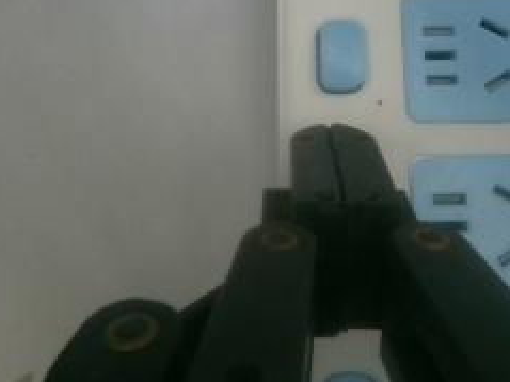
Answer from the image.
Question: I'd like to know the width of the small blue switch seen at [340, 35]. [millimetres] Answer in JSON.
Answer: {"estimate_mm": 12}

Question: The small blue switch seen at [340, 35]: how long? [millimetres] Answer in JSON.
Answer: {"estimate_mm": 19}

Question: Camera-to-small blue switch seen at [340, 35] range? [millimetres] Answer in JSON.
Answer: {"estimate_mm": 117}

